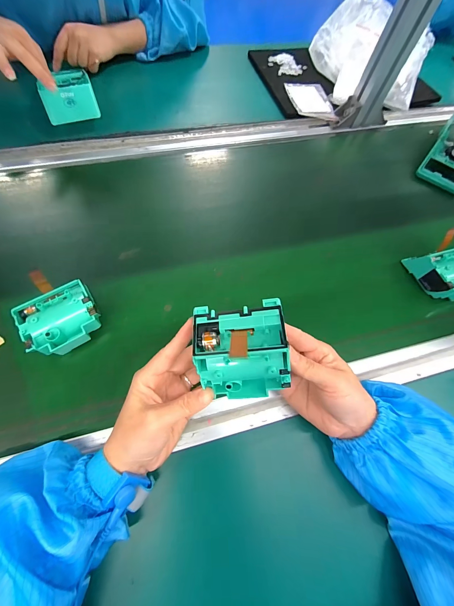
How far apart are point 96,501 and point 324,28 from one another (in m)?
0.84

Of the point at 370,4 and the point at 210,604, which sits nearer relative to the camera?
the point at 210,604

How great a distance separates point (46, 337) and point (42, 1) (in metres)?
0.61

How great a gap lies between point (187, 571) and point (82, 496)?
31.0cm

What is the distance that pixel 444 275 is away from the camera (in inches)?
14.07

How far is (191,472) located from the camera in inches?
18.01

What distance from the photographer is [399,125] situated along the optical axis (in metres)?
0.56

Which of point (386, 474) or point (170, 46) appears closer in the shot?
point (386, 474)

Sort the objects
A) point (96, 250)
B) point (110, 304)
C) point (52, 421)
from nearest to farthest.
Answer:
1. point (52, 421)
2. point (110, 304)
3. point (96, 250)

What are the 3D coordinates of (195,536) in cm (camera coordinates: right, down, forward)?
(-5.2, 35.7, 41.9)

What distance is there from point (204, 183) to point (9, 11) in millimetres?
460

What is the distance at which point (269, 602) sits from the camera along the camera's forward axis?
0.38 m

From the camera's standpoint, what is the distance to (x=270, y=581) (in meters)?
0.40

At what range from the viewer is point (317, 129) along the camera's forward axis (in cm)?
51.8

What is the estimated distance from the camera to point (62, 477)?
21.0 cm

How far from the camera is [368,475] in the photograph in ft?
0.79

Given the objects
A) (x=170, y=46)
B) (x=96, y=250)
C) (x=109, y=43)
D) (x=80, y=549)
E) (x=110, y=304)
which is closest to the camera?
(x=80, y=549)

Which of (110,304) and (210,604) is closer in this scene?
(110,304)

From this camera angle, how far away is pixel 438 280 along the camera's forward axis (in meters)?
0.36

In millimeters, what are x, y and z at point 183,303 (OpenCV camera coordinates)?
(-58, -1, 339)

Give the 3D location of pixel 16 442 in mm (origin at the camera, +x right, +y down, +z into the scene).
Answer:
(-207, 135, 255)

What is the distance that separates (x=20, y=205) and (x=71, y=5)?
400mm

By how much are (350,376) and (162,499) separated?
374 millimetres
